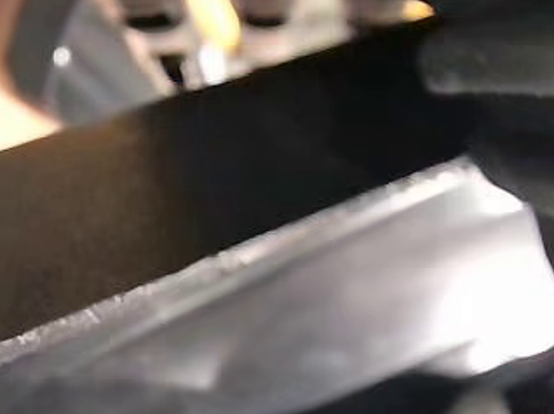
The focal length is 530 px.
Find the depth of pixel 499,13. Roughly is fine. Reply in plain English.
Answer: It's roughly 6 centimeters from the lens.
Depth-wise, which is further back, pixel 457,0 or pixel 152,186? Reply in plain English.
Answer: The farther one is pixel 152,186.
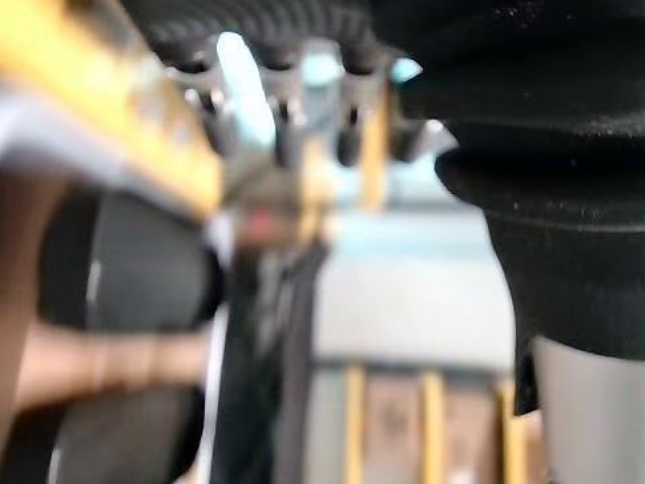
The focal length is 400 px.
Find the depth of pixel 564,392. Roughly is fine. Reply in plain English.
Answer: It's roughly 10 centimeters from the lens.
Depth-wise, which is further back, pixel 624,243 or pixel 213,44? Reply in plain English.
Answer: The farther one is pixel 213,44.
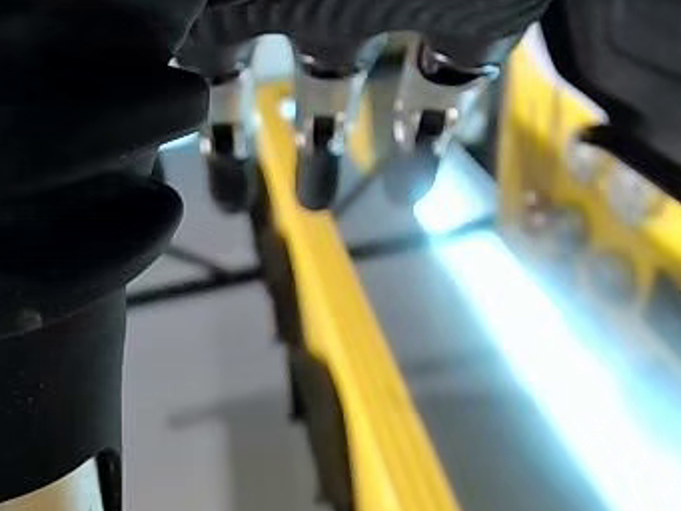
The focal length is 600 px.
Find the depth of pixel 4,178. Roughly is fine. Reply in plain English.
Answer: It's roughly 5 centimeters from the lens.
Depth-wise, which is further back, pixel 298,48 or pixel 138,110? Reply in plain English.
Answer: The farther one is pixel 298,48.
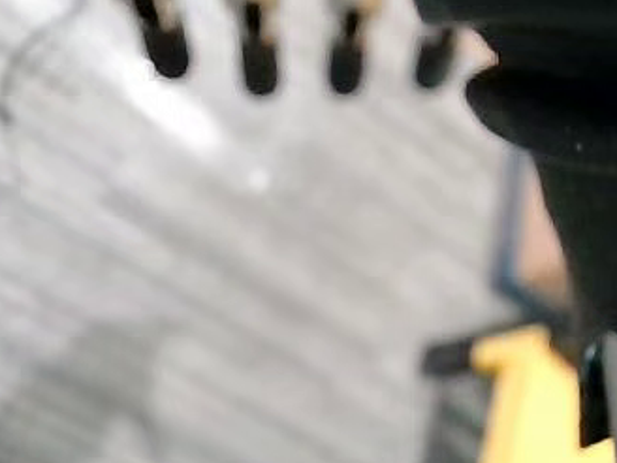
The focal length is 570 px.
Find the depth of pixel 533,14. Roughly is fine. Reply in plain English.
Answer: It's roughly 6 centimeters from the lens.
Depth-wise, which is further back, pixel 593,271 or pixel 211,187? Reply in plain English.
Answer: The farther one is pixel 211,187.
